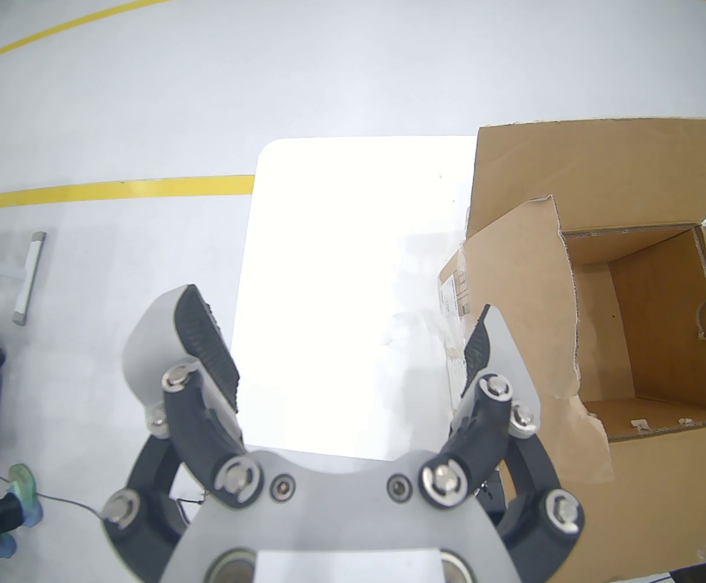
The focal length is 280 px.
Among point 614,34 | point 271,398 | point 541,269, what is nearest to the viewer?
point 541,269

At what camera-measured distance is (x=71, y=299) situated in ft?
3.89

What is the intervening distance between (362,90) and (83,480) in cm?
214.6

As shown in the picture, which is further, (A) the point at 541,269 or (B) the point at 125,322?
(B) the point at 125,322

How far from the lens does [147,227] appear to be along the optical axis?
1.23 m

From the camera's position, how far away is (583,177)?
286mm

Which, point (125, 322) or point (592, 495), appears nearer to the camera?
point (592, 495)

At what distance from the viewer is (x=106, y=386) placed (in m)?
1.10

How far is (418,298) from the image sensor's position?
0.48 meters

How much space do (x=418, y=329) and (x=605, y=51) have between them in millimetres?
1888

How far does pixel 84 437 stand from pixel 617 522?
1.69m

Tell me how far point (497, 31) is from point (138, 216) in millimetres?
1987

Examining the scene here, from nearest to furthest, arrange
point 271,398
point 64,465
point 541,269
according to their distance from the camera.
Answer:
point 541,269 < point 271,398 < point 64,465

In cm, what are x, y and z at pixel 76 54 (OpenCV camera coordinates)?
(-179.9, -154.9, 152.7)

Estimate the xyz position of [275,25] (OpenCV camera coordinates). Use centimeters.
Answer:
(-41.8, -144.6, 141.2)

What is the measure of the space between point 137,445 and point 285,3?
7.666ft

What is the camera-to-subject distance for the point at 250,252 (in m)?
0.52

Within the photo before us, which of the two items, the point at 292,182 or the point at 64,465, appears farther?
the point at 64,465

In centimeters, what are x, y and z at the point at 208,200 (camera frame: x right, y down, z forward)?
(-66.4, -41.7, 123.2)

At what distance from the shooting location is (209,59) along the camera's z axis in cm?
139.8

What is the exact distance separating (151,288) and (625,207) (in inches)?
58.57

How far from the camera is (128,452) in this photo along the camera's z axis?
104.2cm

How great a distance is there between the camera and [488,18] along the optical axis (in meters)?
1.33
